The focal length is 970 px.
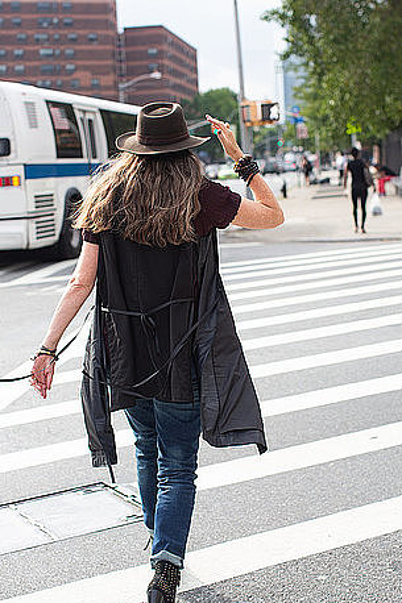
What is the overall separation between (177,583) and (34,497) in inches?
67.7

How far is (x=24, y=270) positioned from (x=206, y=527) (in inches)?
501

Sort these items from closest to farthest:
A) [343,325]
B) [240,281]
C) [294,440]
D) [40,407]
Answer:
[294,440] → [40,407] → [343,325] → [240,281]

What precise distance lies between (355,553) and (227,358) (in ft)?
3.84

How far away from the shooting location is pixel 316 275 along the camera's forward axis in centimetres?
1383

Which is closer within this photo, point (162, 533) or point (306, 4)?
point (162, 533)

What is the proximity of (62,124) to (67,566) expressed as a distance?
14.5 metres

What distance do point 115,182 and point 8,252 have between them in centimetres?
1523

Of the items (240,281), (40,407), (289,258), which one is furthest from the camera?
(289,258)

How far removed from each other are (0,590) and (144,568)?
59 cm

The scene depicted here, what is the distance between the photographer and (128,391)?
355cm

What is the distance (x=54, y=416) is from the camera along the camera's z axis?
22.0 feet

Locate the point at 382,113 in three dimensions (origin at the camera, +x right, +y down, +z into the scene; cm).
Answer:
(727, -751, 3874)

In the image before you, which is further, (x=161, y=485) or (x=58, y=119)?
(x=58, y=119)

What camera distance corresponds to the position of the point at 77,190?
59.7ft

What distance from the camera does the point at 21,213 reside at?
15871mm

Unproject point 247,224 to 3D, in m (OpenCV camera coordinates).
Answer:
(0.17, -0.29, 3.61)

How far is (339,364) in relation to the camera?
7939 mm

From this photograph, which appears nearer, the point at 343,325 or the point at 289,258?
the point at 343,325

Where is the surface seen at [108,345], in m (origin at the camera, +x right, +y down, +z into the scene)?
(-0.35, 0.17, 3.62)

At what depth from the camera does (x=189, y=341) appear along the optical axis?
11.5 ft

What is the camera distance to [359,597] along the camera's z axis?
12.0 feet

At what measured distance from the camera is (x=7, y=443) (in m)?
6.09
